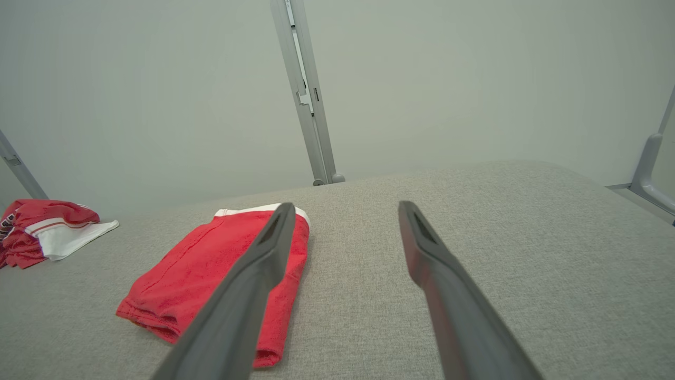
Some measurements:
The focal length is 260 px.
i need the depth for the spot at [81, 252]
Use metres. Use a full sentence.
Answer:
The z-distance from the camera to the spot at [81, 252] is 0.408 metres.
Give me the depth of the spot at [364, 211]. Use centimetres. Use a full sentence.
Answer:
Along the camera's viewing axis, the spot at [364, 211] is 36.8 centimetres out.
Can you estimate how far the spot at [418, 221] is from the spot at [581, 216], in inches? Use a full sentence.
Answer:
The distance of the spot at [581, 216] from the spot at [418, 221] is about 12.7 inches.
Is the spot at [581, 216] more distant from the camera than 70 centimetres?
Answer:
nope
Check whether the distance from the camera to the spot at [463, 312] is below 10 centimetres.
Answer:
yep
